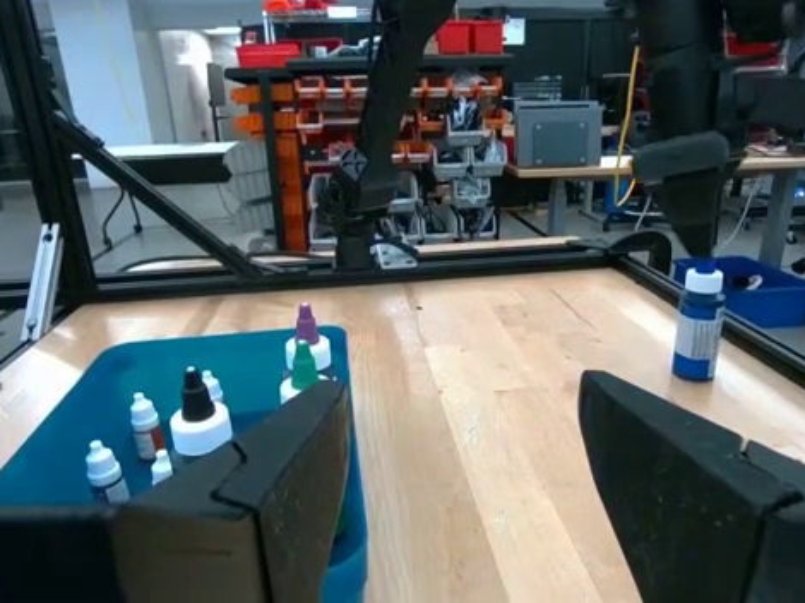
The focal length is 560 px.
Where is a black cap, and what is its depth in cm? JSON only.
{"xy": [199, 411], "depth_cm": 26.3}
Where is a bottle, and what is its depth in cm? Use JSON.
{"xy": [703, 297], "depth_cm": 45.3}
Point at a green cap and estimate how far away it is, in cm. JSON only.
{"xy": [302, 364], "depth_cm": 29.1}
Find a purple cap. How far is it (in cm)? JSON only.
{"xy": [305, 321], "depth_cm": 33.8}
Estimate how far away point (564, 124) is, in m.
2.044
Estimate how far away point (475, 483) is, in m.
0.364
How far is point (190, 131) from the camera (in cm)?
436.8
